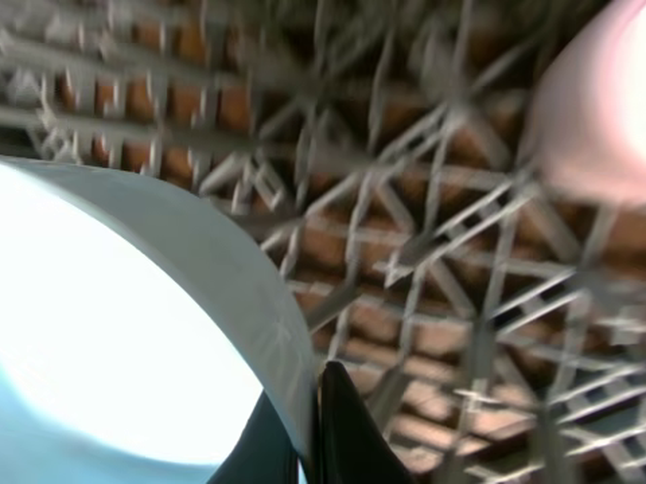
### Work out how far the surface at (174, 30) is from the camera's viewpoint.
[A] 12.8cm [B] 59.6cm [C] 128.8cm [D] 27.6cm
D

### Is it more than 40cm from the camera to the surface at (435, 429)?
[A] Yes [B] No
B

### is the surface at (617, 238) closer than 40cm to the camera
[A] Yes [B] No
A

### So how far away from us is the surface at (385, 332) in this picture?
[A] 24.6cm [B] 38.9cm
A

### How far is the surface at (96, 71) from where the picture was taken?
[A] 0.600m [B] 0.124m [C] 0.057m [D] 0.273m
D

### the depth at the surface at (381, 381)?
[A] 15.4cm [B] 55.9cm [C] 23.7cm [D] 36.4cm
C

